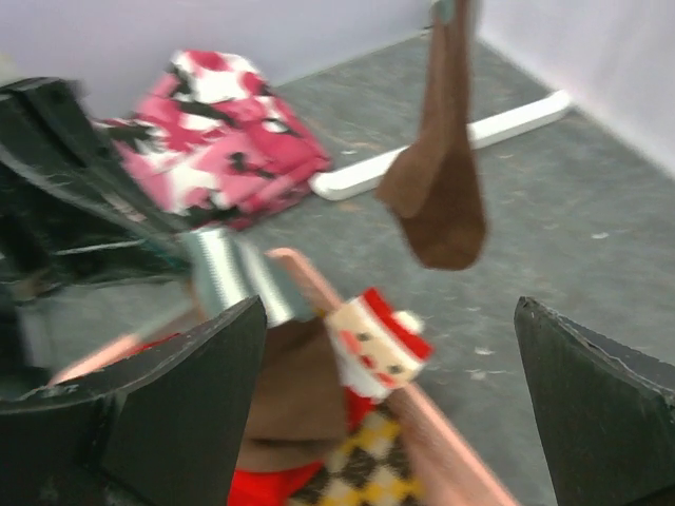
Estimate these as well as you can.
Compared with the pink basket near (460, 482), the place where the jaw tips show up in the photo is higher.
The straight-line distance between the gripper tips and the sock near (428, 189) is 13 centimetres.
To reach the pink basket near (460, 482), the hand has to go right.
